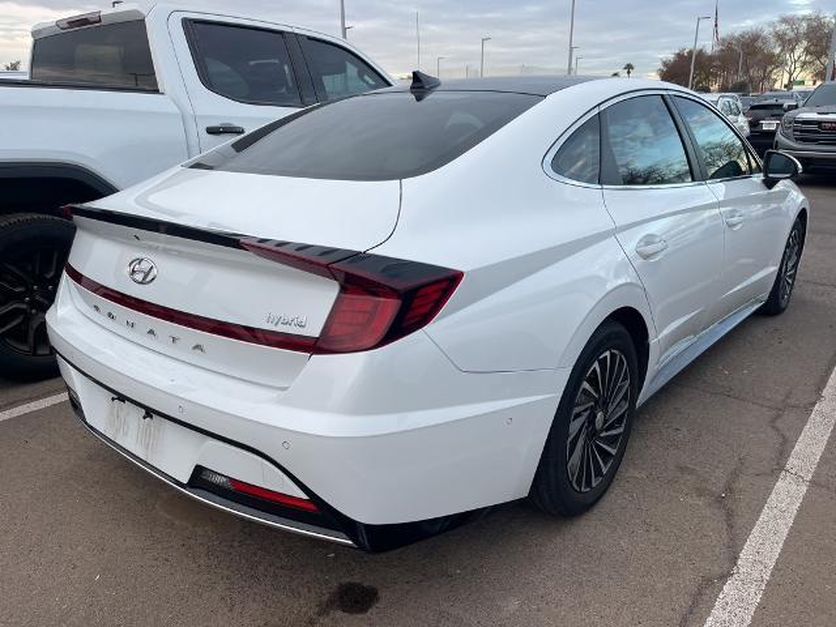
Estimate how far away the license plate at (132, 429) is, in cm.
224.1
